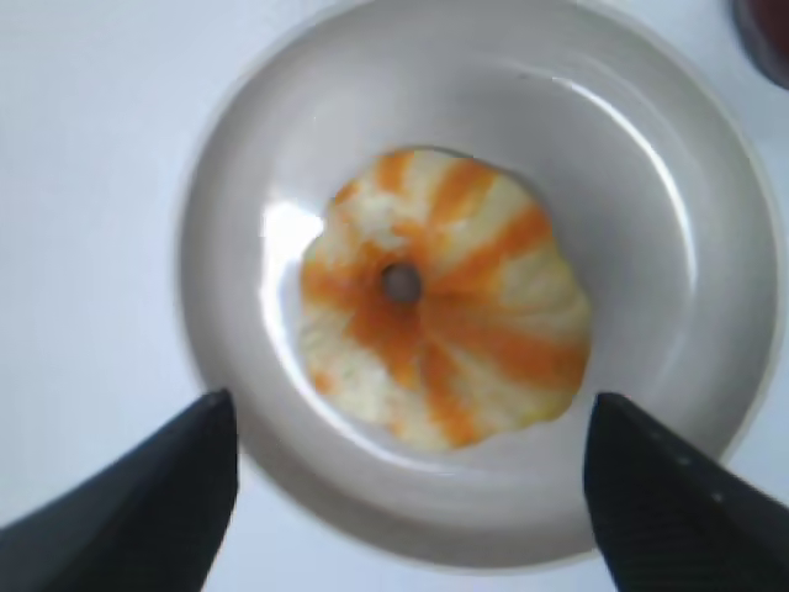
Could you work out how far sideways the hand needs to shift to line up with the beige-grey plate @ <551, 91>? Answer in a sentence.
The arm's lateral step to align the jaws with the beige-grey plate @ <551, 91> is 5.3 cm to the right.
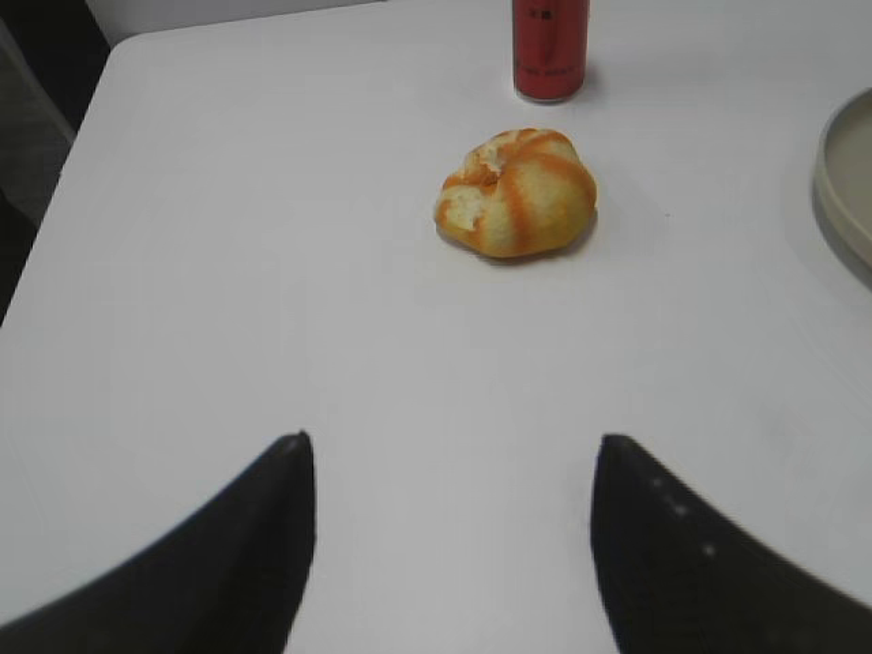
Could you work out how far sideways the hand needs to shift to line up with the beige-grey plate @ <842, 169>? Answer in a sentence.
The arm's lateral step to align the jaws with the beige-grey plate @ <842, 169> is 24.5 cm to the right.
